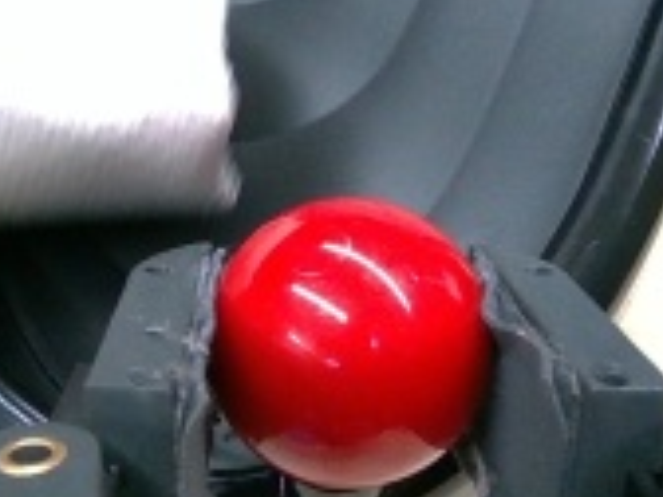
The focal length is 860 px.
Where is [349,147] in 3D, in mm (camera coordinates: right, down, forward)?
(3, -17, 146)

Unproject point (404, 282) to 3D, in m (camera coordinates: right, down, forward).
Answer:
(0.007, 0.003, 0.089)

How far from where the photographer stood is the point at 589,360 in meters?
0.077

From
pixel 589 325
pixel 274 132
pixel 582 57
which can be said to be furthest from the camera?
pixel 274 132

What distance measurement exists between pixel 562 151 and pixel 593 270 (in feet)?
0.066

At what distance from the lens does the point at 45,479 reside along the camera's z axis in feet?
0.205

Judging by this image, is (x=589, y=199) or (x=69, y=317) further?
(x=69, y=317)

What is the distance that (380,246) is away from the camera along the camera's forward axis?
0.299ft

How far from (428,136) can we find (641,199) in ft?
0.120

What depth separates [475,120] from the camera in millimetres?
136

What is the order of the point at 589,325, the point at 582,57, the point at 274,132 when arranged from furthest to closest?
1. the point at 274,132
2. the point at 582,57
3. the point at 589,325

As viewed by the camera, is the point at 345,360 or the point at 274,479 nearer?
the point at 345,360

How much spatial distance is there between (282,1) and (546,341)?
0.106m

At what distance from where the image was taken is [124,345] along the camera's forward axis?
77mm

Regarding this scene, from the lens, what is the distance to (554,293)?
9.0 centimetres

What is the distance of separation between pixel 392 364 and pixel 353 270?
11 millimetres

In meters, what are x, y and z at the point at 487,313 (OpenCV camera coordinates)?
(0.016, 0.007, 0.092)

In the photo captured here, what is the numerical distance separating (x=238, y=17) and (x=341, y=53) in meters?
0.025

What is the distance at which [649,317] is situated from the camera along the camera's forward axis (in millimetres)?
283

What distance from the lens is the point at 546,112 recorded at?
0.129 metres

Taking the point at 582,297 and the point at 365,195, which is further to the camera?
the point at 365,195

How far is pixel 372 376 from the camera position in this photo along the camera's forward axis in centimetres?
8.5

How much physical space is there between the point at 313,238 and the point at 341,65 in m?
0.070
